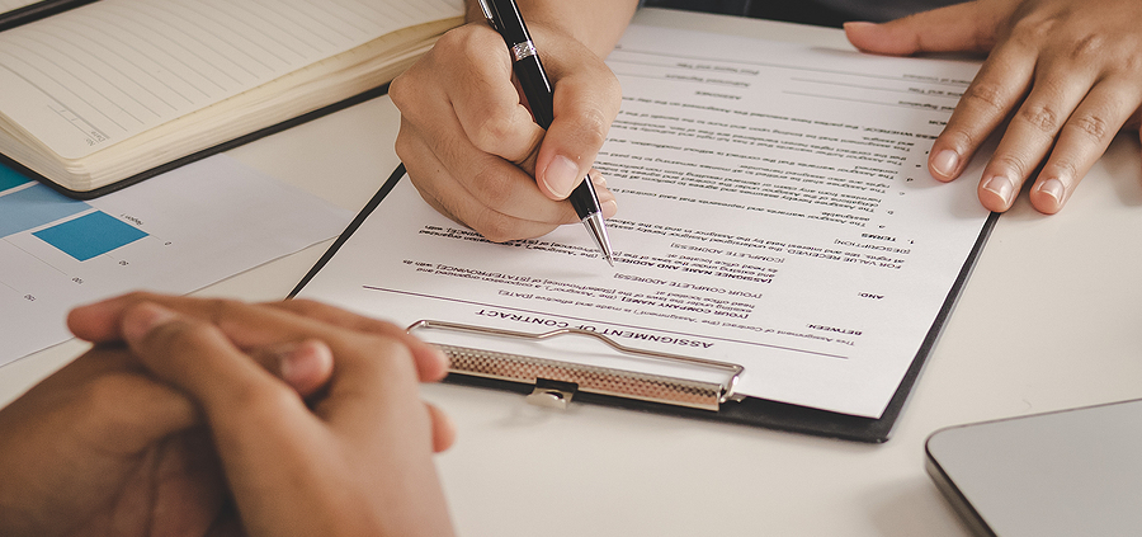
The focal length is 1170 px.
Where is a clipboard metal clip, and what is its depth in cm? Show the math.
Pixel: (585, 376)
Edges: (407, 330), (740, 396)
Apparent span = √((740 − 407)² + (396 − 330)²) = 339 px
Physical span ≈ 11.3 cm
Depth = focal length × physical span ÷ apparent span = 1170 × 11.3 ÷ 339 = 39.0 cm
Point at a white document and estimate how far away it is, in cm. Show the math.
Pixel: (723, 224)
Edges: (302, 295), (972, 188)
Apparent span = √((972 − 302)² + (295 − 188)²) = 678 px
Physical span ≈ 26.7 cm
Depth = focal length × physical span ÷ apparent span = 1170 × 26.7 ÷ 678 = 46.1 cm
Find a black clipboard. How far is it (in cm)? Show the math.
Pixel: (731, 408)
Edges: (289, 296), (909, 392)
Apparent span = √((909 − 289)² + (392 − 296)²) = 627 px
Physical span ≈ 20.2 cm
Depth = focal length × physical span ÷ apparent span = 1170 × 20.2 ÷ 627 = 37.7 cm
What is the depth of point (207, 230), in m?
0.49
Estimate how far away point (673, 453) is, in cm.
37.1
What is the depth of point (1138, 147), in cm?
50.4
